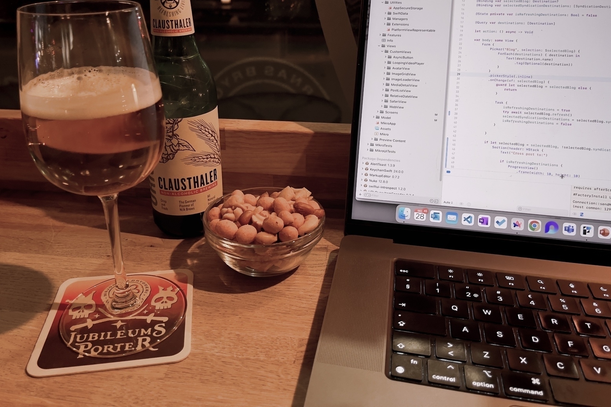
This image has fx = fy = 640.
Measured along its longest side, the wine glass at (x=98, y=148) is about 0.21 m.
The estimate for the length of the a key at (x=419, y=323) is 0.03 m.
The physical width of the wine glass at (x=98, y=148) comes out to 0.08 m.
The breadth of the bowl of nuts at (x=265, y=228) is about 0.08 m.
